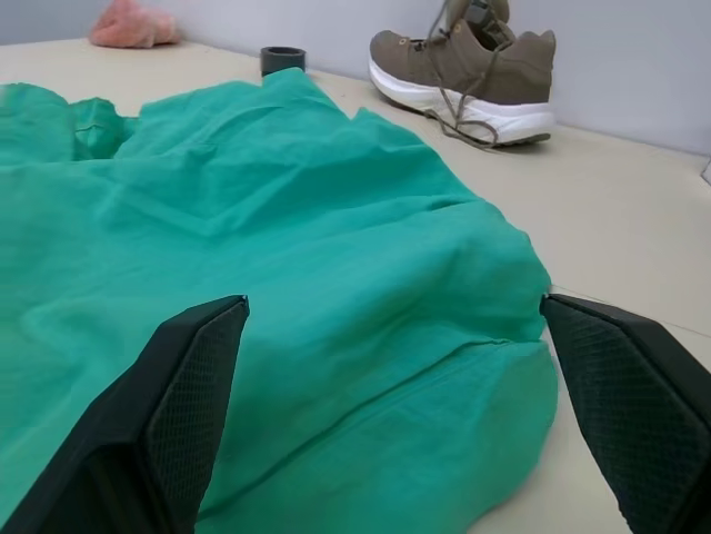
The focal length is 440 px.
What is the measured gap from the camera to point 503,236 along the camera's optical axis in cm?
17.7

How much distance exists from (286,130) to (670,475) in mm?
240

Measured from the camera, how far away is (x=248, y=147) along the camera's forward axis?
0.245 m

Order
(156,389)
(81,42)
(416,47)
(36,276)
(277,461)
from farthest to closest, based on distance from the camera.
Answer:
(81,42) → (416,47) → (36,276) → (277,461) → (156,389)

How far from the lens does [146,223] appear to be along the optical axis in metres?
0.220

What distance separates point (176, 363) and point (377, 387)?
83 mm

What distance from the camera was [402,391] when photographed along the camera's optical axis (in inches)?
5.54

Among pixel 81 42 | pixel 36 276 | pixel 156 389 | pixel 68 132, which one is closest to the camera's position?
pixel 156 389

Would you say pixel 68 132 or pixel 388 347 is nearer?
pixel 388 347

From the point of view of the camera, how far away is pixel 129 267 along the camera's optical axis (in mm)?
198

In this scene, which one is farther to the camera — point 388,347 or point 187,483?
point 388,347

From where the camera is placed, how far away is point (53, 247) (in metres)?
0.199

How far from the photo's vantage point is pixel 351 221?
22.4 cm

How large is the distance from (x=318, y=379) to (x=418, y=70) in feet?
1.471

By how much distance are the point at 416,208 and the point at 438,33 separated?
12.79 inches

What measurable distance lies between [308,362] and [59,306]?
112mm

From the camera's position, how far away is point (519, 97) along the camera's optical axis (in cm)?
42.6

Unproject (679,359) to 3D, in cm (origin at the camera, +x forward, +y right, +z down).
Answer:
(6.7, 5.1, 1.4)

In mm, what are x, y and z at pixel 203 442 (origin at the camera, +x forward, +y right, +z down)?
(74, -25, 30)

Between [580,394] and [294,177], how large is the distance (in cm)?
18.1

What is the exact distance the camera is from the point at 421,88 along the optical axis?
489 mm

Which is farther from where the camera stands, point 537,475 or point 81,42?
point 81,42

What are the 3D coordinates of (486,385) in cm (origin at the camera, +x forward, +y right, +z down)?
(15.0, 4.7, 4.1)
